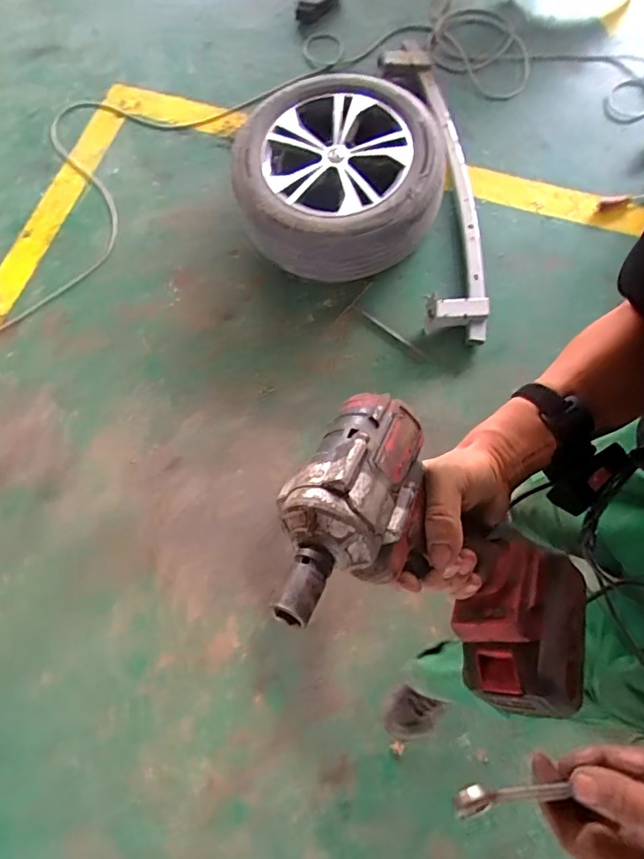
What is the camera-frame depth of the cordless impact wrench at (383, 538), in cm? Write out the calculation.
Opposite edges: (277, 497), (584, 621)
Physical size across the view ≈ 23.1 cm
Apparent size = √((584 - 277)² + (621 - 497)²) = 331 px
Focal length ≈ 510 px
Distance from the camera = focal length · physical size / apparent size = 510 · 23.1 / 331 = 35.6 cm
